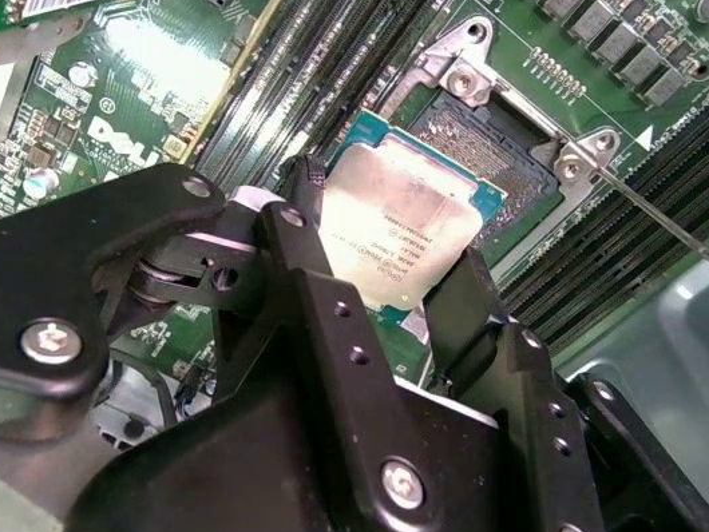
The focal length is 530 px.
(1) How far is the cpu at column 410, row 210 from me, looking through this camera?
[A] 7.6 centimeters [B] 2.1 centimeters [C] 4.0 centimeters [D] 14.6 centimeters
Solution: [D] 14.6 centimeters
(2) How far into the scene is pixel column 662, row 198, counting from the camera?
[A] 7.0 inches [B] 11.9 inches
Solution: [A] 7.0 inches
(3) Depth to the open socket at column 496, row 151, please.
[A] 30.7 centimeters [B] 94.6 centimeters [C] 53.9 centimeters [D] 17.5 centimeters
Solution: [D] 17.5 centimeters
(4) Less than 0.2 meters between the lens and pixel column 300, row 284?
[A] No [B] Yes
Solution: [B] Yes
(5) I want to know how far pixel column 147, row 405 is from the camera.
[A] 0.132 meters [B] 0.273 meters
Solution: [B] 0.273 meters
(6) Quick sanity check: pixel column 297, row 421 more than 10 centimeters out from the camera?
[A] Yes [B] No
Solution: [B] No
